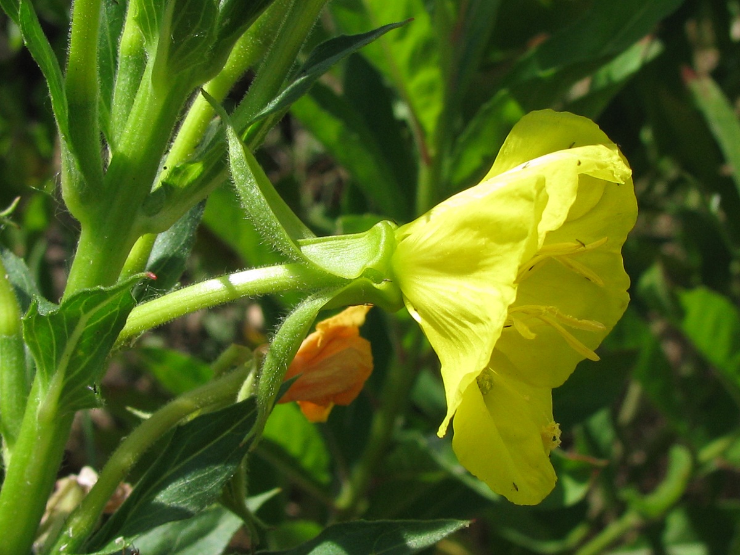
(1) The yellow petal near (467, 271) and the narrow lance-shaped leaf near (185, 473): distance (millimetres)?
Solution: 42
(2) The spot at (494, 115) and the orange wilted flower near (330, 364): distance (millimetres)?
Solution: 68
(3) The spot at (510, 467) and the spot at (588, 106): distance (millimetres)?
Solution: 96
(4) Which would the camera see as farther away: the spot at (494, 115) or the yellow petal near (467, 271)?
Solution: spot at (494, 115)
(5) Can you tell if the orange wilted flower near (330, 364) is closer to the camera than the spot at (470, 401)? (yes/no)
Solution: No
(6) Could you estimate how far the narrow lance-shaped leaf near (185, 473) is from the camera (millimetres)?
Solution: 146
